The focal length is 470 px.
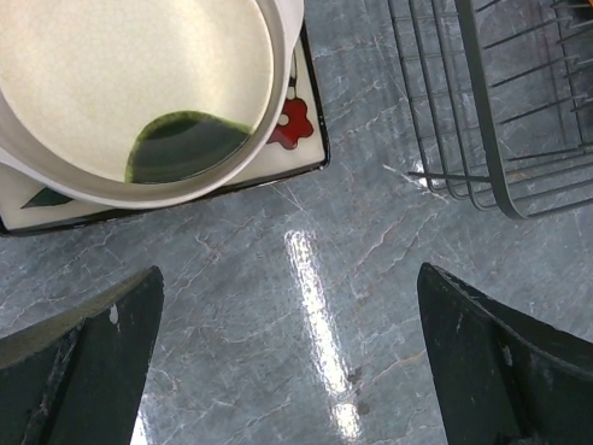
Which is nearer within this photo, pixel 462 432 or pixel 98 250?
pixel 462 432

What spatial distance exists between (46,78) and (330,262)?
215 mm

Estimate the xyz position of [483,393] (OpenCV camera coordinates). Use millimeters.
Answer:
(39, 36, 98)

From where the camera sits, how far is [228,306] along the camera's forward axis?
32.0cm

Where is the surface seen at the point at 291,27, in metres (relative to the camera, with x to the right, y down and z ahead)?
(-0.003, -0.124, 0.298)

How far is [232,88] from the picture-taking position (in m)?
0.287

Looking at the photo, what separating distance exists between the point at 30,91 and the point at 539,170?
402mm

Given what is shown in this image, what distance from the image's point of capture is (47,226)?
266mm

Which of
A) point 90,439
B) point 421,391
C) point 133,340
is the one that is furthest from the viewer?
point 421,391

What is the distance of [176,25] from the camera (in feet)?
0.922

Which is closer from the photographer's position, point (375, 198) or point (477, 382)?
point (477, 382)

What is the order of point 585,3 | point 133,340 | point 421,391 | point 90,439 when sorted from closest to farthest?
1. point 90,439
2. point 133,340
3. point 421,391
4. point 585,3

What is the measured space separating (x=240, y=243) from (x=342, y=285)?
8.4 centimetres

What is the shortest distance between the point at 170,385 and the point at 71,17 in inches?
8.98

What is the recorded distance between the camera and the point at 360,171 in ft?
1.173

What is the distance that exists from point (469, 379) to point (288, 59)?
0.238 m

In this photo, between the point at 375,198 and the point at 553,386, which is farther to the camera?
the point at 375,198

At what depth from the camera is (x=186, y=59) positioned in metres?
0.282

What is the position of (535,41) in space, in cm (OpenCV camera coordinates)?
(21.7, -16.4, 42.4)

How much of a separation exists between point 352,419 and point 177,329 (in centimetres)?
14.9

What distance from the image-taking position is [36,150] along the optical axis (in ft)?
0.811

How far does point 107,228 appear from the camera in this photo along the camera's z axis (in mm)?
293

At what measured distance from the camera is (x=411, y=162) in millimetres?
374
